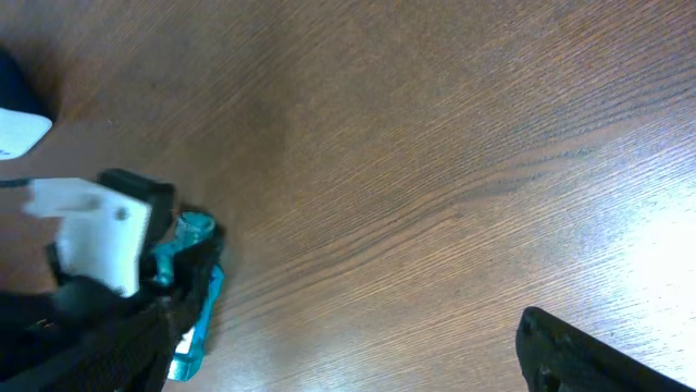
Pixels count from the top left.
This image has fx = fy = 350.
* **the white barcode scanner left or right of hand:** Left
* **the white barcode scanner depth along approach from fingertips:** 271 mm
